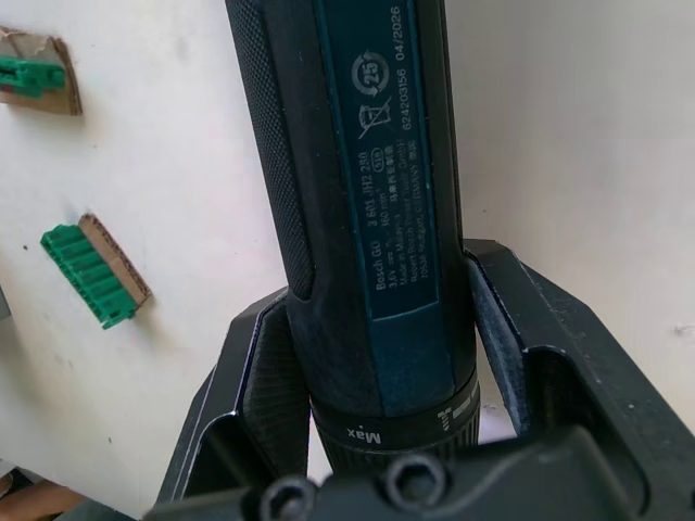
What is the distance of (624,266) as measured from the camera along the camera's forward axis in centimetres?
10.1

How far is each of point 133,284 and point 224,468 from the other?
0.13 metres

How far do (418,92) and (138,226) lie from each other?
0.434ft

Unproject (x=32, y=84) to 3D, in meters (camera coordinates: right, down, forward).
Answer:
(-0.111, -0.061, 0.147)

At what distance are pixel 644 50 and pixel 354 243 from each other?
0.07 meters

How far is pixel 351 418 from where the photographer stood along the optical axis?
7.9 cm

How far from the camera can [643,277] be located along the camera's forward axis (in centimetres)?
10.0

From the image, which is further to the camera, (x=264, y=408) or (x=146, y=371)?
(x=146, y=371)

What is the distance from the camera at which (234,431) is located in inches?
2.41

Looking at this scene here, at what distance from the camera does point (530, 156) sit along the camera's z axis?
96mm

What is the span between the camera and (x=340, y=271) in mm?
68

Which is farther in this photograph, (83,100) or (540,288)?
(83,100)

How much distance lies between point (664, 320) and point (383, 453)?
0.256 feet

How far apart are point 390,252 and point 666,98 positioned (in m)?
0.07

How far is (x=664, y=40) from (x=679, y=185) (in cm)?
3.0

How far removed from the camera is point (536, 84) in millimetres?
89

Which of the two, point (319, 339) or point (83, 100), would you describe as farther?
point (83, 100)

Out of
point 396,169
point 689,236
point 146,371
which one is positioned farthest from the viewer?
point 146,371

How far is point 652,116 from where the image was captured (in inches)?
3.39

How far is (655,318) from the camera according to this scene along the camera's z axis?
104 mm

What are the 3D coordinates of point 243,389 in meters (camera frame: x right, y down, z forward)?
(-0.016, 0.020, 0.064)

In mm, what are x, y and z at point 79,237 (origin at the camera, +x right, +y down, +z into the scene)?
(-109, -8, 170)

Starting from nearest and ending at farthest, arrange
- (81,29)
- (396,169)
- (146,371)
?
(396,169)
(81,29)
(146,371)
